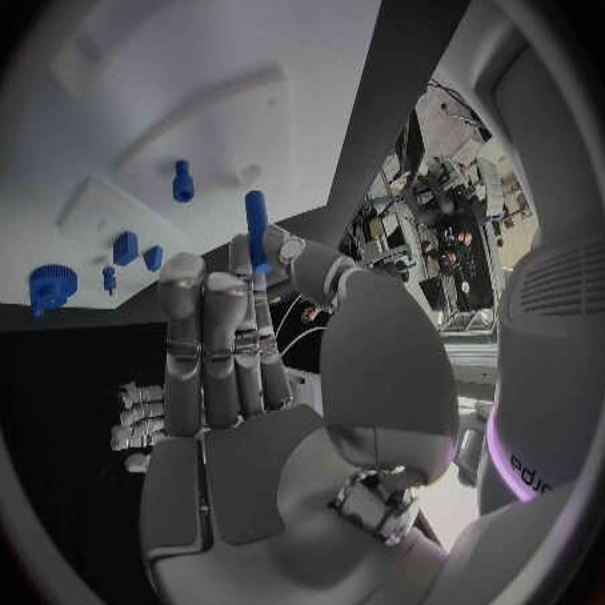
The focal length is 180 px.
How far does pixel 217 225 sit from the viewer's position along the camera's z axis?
0.558 ft

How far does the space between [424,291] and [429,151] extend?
176.8 centimetres

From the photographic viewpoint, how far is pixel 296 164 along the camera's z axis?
135 millimetres

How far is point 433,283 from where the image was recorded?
2471 mm

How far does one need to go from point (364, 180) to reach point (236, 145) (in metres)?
0.17

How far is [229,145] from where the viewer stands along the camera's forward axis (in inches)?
3.55

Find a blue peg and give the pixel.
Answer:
[256,225]

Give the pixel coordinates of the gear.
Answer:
(51,287)

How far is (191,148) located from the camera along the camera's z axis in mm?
77

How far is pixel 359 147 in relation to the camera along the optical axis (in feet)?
0.46

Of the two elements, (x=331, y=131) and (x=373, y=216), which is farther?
(x=373, y=216)

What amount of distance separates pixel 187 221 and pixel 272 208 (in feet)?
0.30

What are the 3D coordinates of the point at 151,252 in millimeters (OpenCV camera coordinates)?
(-149, -40, 136)

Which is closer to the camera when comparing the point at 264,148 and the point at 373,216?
the point at 264,148

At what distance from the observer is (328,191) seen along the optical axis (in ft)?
0.64

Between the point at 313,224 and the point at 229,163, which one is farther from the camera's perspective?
the point at 313,224

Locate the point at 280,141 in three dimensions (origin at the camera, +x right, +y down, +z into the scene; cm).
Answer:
(-1.5, -9.0, 10.6)

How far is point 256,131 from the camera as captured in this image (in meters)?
0.09
